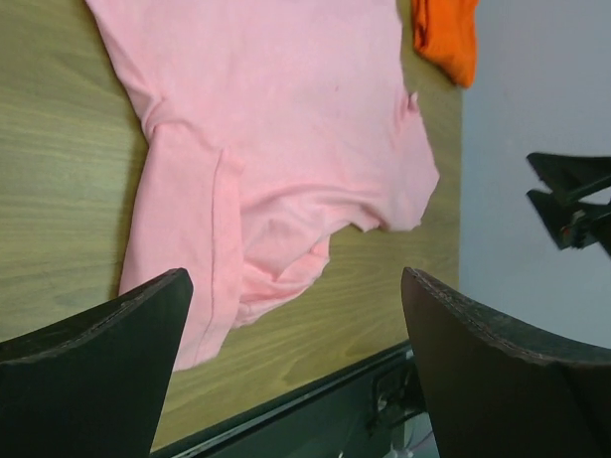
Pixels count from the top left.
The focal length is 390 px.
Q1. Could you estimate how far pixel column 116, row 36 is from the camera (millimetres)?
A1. 240

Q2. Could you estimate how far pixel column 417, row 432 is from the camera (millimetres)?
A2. 619

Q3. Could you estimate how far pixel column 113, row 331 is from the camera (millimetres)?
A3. 94

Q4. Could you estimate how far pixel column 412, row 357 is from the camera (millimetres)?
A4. 590

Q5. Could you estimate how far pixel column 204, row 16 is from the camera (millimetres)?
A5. 291

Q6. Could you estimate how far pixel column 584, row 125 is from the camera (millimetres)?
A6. 703

